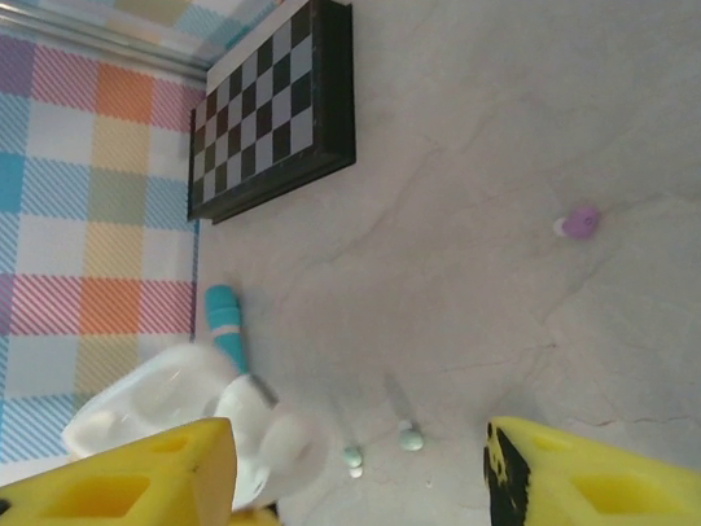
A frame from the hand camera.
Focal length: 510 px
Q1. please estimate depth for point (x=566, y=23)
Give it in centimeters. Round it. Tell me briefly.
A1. In camera coordinates, point (x=566, y=23) has a depth of 34 cm.

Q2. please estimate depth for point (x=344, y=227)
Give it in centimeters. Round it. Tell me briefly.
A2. Relative to the camera, point (x=344, y=227) sits at a depth of 52 cm.

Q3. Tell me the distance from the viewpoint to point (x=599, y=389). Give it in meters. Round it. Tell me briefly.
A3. Point (x=599, y=389) has a depth from the camera of 0.31 m.

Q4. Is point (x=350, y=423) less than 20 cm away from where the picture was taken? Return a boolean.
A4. False

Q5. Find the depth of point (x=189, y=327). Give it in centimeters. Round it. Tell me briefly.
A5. The z-distance from the camera to point (x=189, y=327) is 88 cm.

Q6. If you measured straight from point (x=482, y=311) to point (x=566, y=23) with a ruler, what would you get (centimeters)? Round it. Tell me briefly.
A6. Measured in 3D, the distance from point (x=482, y=311) to point (x=566, y=23) is 21 cm.

